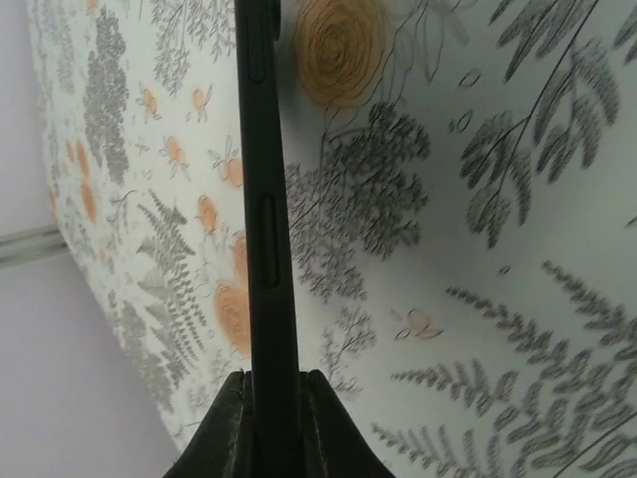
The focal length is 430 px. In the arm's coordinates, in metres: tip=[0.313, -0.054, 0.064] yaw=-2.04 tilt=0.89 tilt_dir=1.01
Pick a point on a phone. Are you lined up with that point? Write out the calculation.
Phone: pixel (267, 199)
Going straight down, the gripper lands at: (431, 304)
Offset right in the picture ≈ -0.006 m
Offset up in the picture ≈ 0.043 m
Picture right, in the arm's axes = (cos(yaw), sin(yaw)) = (cos(-2.04), sin(-2.04)) = (-0.452, -0.892)
Picture up, in the arm's axes = (-sin(yaw), cos(yaw)) = (0.892, -0.452)
Move = offset right × picture right + offset up × picture up = -0.006 × (-0.452, -0.892) + 0.043 × (0.892, -0.452) = (0.041, -0.014) m
Goal = tip + move = (0.313, -0.054) + (0.041, -0.014) = (0.354, -0.068) m
Length of the move = √(0.041² + (-0.014)²) = 0.043 m
Lined up (within 0.02 m)? 0.043 ≥ 0.02, so no
